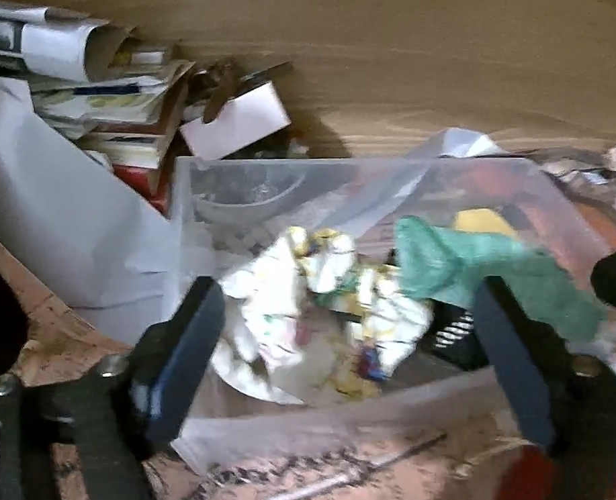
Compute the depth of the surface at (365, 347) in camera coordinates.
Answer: 17.4 cm
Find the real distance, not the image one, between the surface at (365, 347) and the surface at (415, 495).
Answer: 9.4 cm
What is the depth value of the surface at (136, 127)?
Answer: 23.8 cm
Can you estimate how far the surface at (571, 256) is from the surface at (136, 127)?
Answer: 30.6 cm
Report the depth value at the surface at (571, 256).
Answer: 24.9 cm
